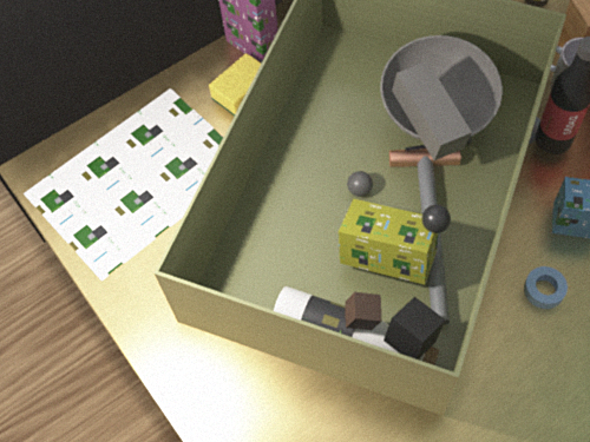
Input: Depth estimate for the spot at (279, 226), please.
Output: 1.26 m
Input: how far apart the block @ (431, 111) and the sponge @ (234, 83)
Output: 0.35 m
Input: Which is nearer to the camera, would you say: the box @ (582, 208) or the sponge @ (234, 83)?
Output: The box
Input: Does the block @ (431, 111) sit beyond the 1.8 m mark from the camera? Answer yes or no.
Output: No
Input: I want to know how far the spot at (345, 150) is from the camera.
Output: 1.32 m
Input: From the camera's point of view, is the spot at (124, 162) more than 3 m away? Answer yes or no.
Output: No
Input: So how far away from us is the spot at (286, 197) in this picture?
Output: 1.29 m
